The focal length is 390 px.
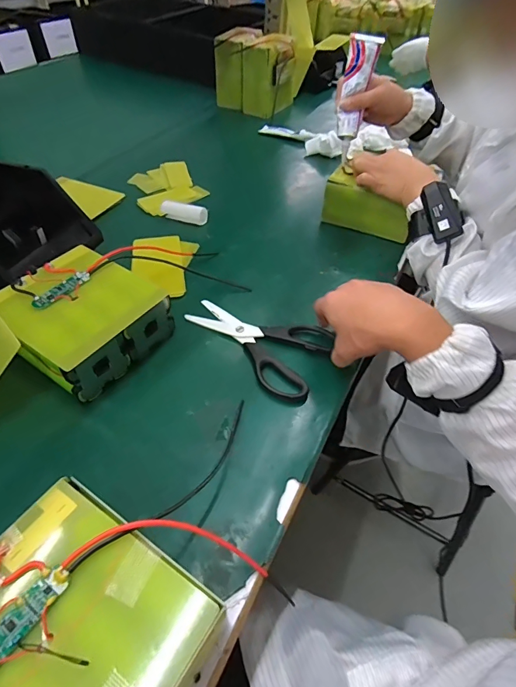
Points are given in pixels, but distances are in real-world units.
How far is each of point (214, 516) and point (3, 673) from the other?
162 mm

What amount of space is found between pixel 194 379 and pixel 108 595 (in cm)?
23.1

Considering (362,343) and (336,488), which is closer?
(362,343)

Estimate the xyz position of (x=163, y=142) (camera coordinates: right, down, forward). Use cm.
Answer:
(-22.4, -47.6, 92.5)

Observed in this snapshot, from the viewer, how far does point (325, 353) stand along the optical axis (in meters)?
0.453

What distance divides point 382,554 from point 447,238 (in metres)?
0.851

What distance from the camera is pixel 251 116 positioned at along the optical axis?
3.183 feet

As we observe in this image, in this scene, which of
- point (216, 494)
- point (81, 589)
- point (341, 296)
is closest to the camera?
point (81, 589)

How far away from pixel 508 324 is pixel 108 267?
0.442 meters

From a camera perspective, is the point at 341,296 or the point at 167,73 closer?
the point at 341,296

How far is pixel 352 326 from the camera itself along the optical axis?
0.374 meters

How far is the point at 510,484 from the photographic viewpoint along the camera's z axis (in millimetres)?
326

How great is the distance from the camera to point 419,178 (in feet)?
1.789

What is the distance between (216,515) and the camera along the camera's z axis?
336mm

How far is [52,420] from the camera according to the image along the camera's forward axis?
1.305 feet

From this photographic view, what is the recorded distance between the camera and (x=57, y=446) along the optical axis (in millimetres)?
383

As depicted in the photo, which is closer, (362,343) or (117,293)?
(362,343)

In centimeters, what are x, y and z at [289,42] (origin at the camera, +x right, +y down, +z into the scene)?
(7.2, -68.9, 89.8)

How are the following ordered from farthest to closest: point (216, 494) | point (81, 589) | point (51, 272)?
point (51, 272)
point (216, 494)
point (81, 589)

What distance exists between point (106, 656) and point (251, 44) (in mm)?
1114

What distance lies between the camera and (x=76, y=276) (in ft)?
1.416

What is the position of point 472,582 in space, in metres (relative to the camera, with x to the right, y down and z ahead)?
(0.500, 0.557, 0.914)

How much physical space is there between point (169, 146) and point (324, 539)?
1034mm
